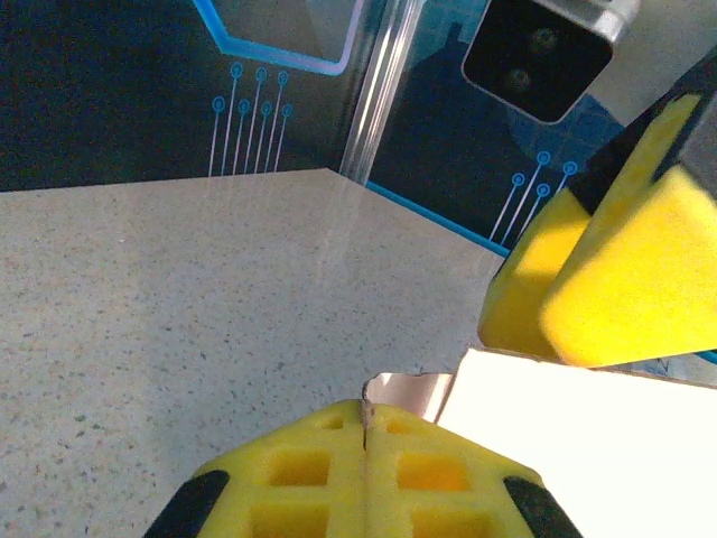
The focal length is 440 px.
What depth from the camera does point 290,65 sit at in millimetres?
545

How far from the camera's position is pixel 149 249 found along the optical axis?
1.136 ft

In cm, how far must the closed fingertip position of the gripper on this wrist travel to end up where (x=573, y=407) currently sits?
4.7

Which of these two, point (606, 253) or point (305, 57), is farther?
point (305, 57)

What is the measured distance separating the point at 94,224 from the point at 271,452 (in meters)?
0.356

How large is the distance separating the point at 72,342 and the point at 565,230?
254 mm

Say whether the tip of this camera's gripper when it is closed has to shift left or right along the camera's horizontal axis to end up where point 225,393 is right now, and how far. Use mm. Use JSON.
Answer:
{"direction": "left", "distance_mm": 75}

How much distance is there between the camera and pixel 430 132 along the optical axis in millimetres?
669

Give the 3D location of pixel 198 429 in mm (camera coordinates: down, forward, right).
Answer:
(81, 217, -80)

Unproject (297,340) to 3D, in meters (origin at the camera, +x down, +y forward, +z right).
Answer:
(0.050, 0.302, -0.042)

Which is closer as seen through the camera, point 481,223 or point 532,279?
point 532,279

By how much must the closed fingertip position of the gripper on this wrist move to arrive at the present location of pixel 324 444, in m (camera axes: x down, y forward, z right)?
(-0.005, -0.021, -0.007)

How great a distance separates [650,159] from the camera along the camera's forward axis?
0.297 ft

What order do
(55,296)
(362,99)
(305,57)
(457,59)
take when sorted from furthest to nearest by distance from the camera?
(362,99), (457,59), (305,57), (55,296)

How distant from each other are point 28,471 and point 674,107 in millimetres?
252

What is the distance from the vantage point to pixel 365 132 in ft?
2.305

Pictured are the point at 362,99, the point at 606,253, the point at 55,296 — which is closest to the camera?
the point at 606,253

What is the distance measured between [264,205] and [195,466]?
0.339 metres

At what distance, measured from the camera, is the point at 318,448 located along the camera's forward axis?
0.071 metres

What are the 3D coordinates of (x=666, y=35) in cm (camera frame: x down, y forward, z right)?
(-6.6, 12.3, 8.8)

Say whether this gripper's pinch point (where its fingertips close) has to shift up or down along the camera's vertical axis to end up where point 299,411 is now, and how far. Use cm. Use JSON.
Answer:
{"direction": "down", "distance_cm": 4.7}

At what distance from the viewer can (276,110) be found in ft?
1.843

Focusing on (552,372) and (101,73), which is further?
(101,73)

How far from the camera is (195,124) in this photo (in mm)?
476

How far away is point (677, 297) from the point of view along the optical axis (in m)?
0.077

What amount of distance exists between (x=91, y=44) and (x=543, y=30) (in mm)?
376

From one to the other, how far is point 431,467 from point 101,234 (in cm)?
35.5
